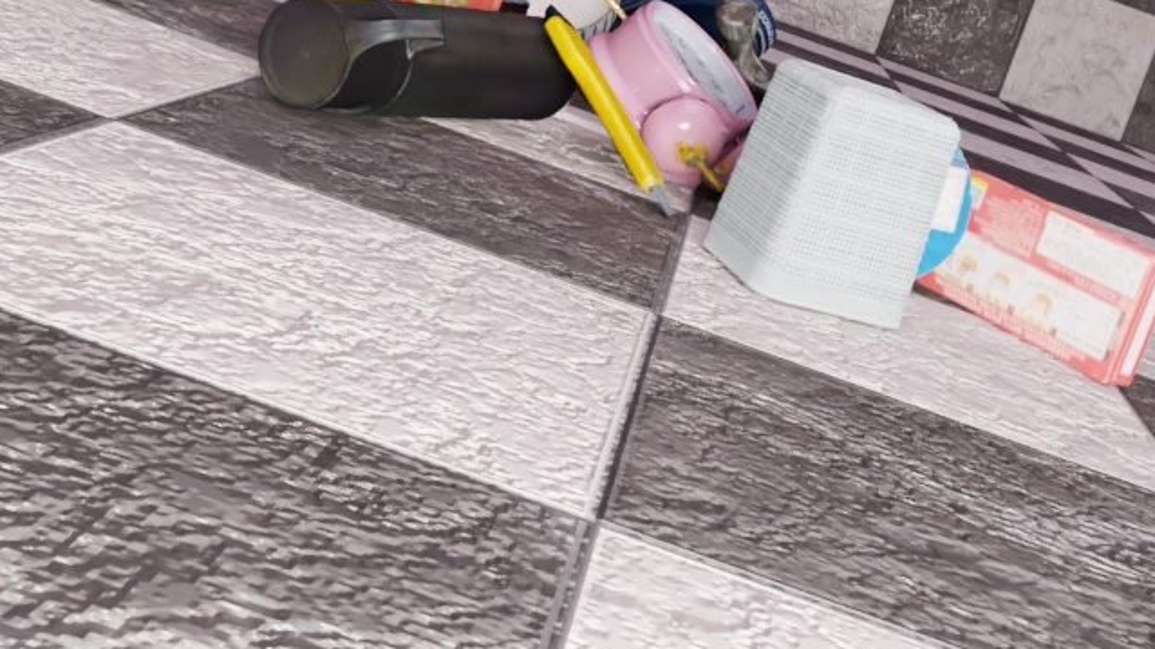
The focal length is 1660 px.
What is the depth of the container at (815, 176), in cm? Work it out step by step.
Opposite edges: (871, 82), (794, 306)
Actual span across the view ≈ 12.2 cm
Span in pixels = √((871 − 794)² + (306 − 82)²) = 237 px
Depth = focal length × actual span / span in pixels = 1660 × 12.2 / 237 = 85.5 cm
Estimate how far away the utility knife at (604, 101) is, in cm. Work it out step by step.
Opposite edges: (550, 11), (671, 214)
Actual span across the view ≈ 13.9 cm
Span in pixels = √((671 − 550)² + (214 − 11)²) = 236 px
Depth = focal length × actual span / span in pixels = 1660 × 13.9 / 236 = 97.8 cm
